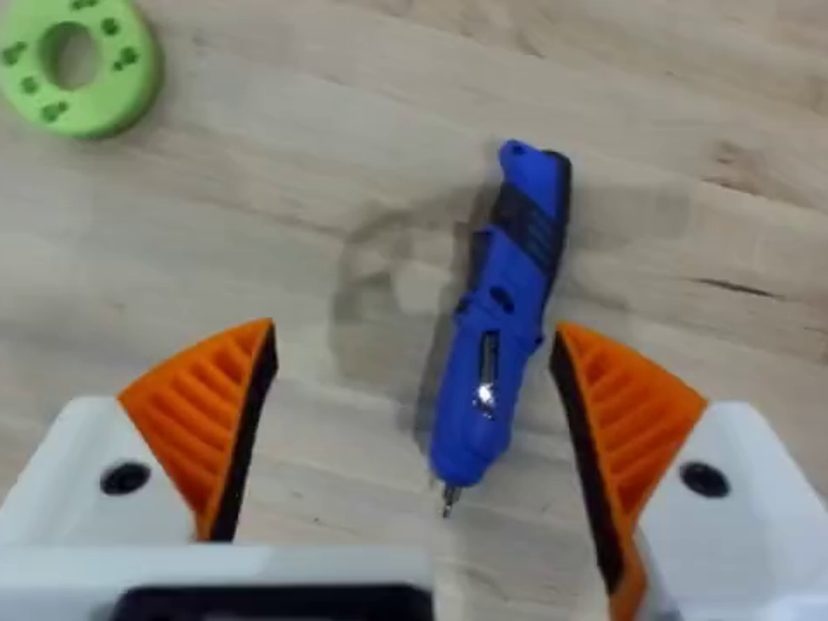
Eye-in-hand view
Please, the length of the screwdriver at column 502, row 328 (cm)? Round it.
My estimate is 23 centimeters.
Report the depth value at the screwdriver at column 502, row 328. In cm, please. Round it.
Approximately 36 centimeters.
How wide does the hand have to open to take the screwdriver at column 502, row 328 (cm)? Round it.
Around 5 centimeters across.
